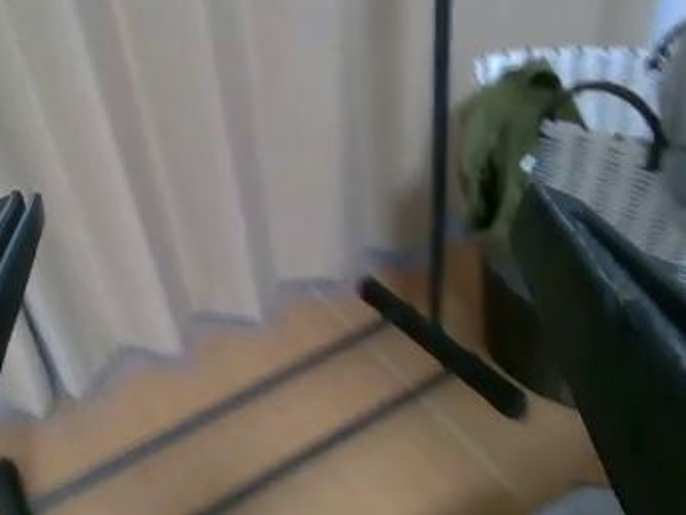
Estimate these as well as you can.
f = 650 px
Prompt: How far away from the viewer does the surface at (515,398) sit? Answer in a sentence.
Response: Measured from the camera, the surface at (515,398) is 42.9 inches away.

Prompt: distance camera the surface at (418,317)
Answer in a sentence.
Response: The camera's distance to the surface at (418,317) comes out to 48.2 inches.

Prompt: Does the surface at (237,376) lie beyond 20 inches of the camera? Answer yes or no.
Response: Yes

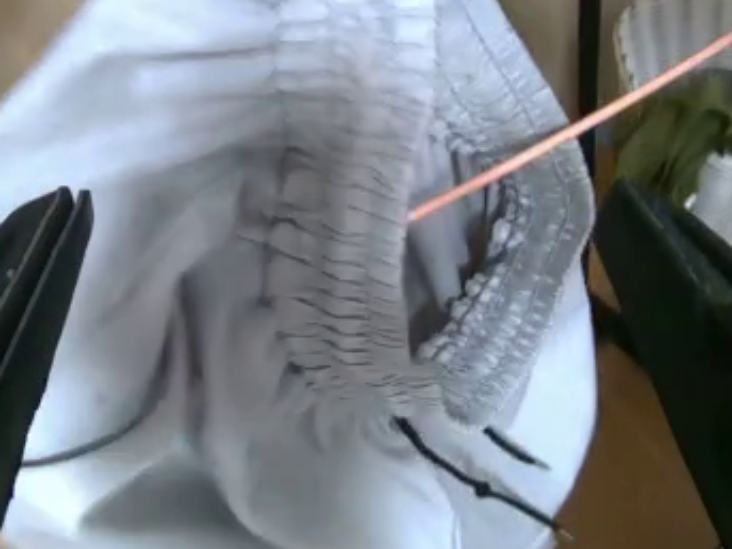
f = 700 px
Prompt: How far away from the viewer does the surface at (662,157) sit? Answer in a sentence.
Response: Measured from the camera, the surface at (662,157) is 31.8 inches away.

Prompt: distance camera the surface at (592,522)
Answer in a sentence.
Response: The camera's distance to the surface at (592,522) comes out to 42.4 inches.

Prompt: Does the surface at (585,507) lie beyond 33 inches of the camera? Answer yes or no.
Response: Yes

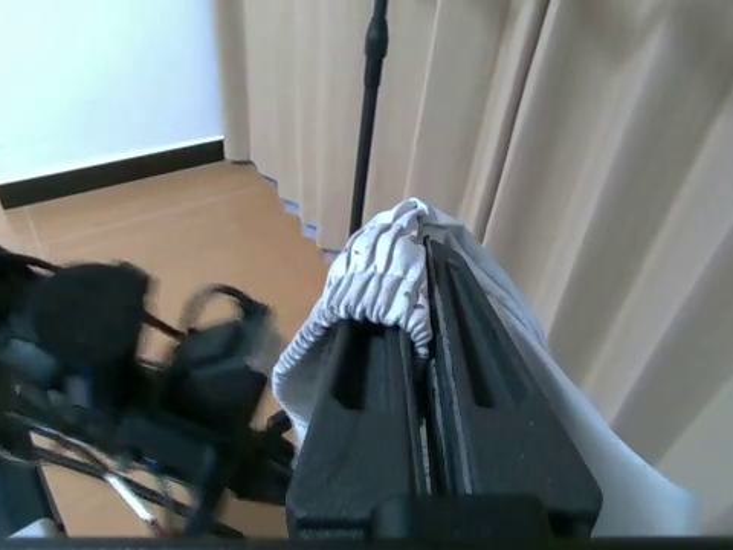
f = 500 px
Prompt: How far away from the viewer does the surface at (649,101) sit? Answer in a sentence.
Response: Measured from the camera, the surface at (649,101) is 27.2 inches away.

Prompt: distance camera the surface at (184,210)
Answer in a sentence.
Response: The camera's distance to the surface at (184,210) comes out to 66.8 inches.

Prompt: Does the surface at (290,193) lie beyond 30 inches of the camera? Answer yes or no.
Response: Yes

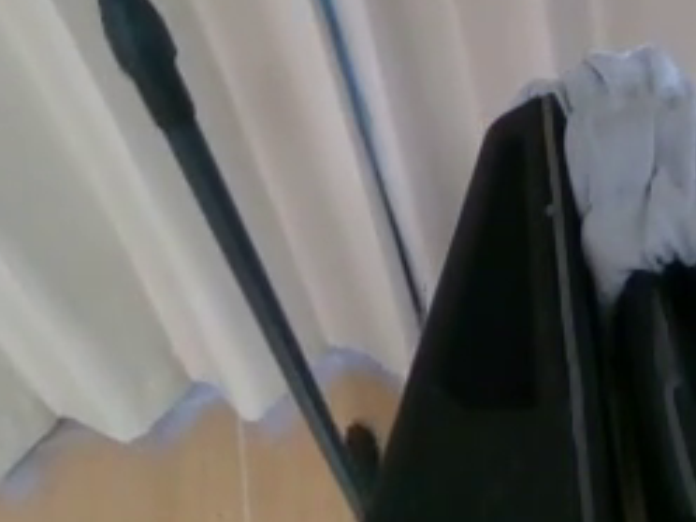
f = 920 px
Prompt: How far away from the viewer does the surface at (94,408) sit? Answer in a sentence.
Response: Measured from the camera, the surface at (94,408) is 50.8 inches away.

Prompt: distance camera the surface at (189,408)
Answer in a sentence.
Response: The camera's distance to the surface at (189,408) comes out to 53.5 inches.

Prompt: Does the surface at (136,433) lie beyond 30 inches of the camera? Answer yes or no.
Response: Yes

